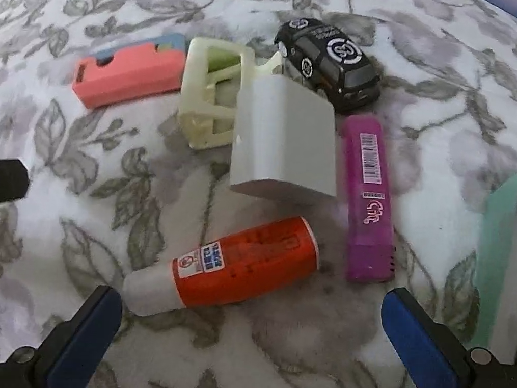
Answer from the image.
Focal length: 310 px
<question>What's the actual width across the orange glue stick at (228, 270)? I need it in centimetres. Round it.</question>
<answer>Approximately 2 cm.</answer>
<question>Where in the image can you see the purple bar?</question>
<answer>(369, 196)</answer>
<question>Does this frame include the black toy car? Write 1 for yes and 0 for no.</question>
<answer>1</answer>
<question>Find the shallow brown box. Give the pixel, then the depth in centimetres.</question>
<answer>I can't answer that: there isn't a shallow brown box in the photo.</answer>
